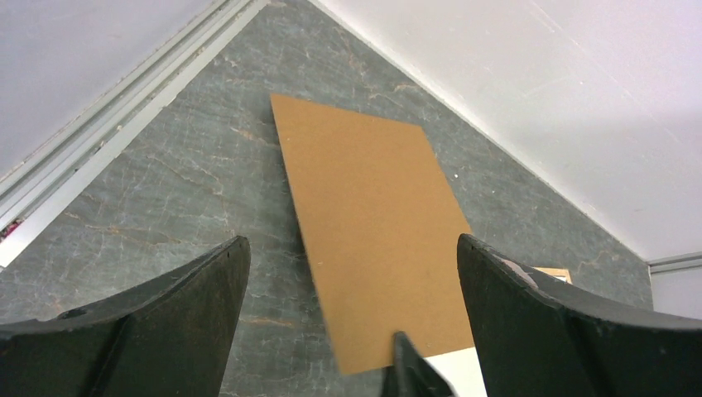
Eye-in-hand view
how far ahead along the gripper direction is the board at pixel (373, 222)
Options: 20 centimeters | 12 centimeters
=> 20 centimeters
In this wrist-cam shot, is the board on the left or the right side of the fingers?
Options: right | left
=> right
